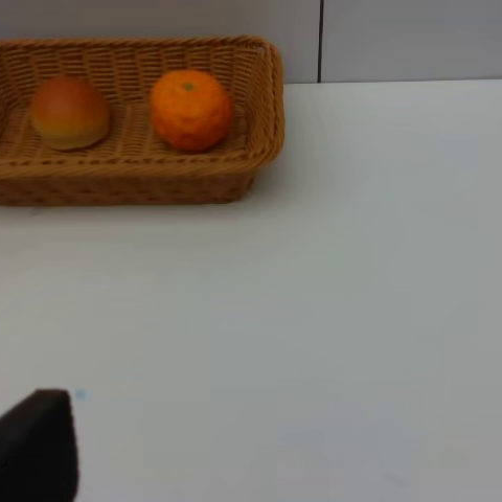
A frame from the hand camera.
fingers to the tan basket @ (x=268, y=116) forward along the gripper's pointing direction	43.0 centimeters.
